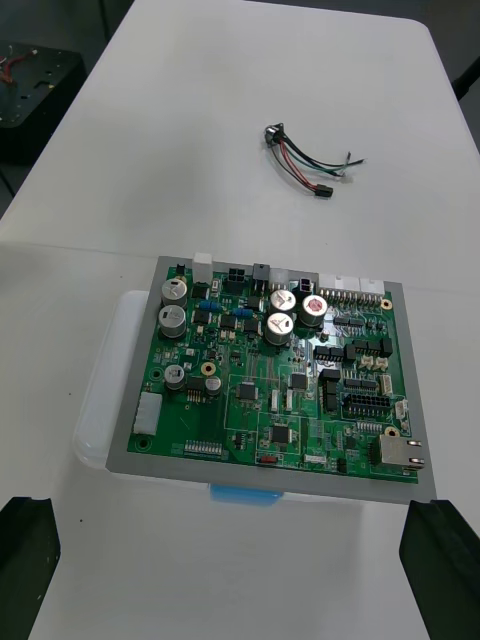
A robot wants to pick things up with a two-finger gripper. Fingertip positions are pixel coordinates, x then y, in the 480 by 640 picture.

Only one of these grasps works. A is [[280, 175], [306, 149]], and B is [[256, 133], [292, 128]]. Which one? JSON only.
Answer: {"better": "A", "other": "slips"}

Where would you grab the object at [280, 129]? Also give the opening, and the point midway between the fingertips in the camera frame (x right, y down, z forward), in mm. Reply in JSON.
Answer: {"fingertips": [[280, 167], [312, 159]], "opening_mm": 59, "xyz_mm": [98, -249, 618]}

